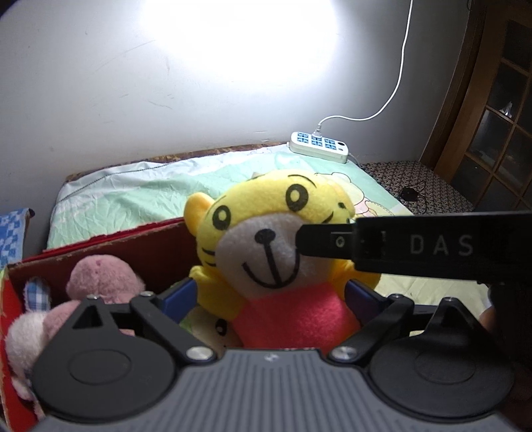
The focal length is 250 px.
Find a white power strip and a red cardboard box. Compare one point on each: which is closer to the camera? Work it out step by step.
White power strip: at (303, 143), depth ≈ 66.2 cm
Red cardboard box: at (159, 251), depth ≈ 21.6 cm
Depths: 21.6 < 66.2
Closer to the camera: red cardboard box
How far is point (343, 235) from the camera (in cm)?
11.6
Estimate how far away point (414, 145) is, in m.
1.190
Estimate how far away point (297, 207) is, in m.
0.161
